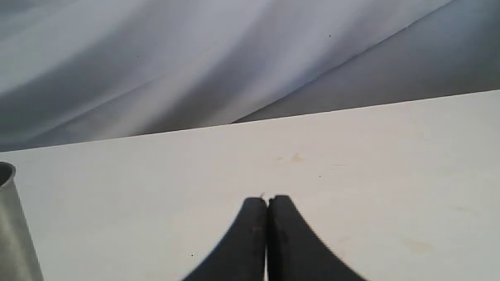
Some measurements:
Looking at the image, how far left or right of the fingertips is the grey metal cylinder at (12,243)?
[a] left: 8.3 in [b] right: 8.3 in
a
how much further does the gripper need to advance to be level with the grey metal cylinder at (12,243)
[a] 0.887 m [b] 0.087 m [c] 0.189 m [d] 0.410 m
c
